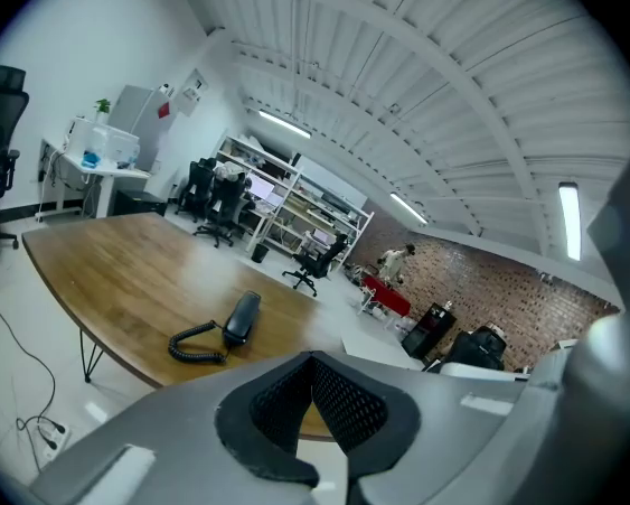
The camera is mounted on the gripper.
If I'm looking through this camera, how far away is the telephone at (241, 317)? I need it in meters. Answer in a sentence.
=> The telephone at (241, 317) appears at a camera distance of 0.299 m.
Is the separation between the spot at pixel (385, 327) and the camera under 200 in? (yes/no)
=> yes
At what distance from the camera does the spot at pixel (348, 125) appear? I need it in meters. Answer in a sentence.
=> Seen from the camera, the spot at pixel (348, 125) lies at a depth of 2.343 m.
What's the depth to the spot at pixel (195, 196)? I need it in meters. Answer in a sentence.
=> Along the camera's viewing axis, the spot at pixel (195, 196) is 2.180 m out.
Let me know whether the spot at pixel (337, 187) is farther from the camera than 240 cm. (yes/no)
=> yes
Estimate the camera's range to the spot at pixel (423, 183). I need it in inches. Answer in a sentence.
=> The z-distance from the camera to the spot at pixel (423, 183) is 101.9 in.
